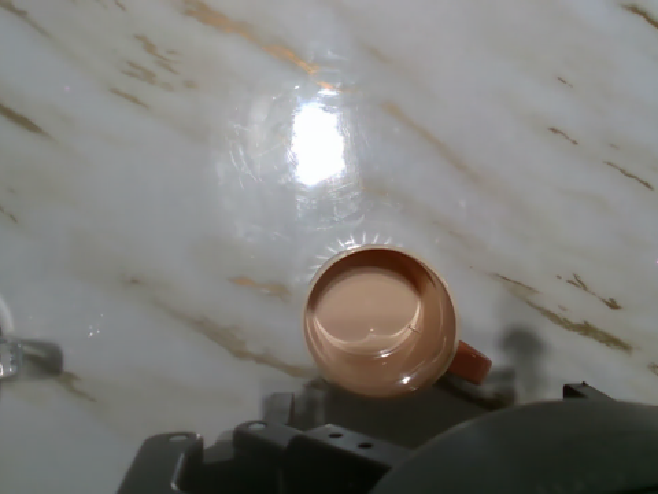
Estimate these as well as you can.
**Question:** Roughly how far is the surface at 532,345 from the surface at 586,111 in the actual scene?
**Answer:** 0.162 metres

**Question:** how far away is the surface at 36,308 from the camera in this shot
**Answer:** 0.423 metres

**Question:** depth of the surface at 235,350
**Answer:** 0.425 metres

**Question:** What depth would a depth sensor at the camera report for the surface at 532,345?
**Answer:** 0.427 metres

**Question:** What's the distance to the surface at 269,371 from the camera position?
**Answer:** 0.426 metres

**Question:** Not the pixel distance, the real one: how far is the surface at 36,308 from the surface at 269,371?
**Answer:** 0.165 metres

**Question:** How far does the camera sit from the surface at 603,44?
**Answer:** 0.424 metres

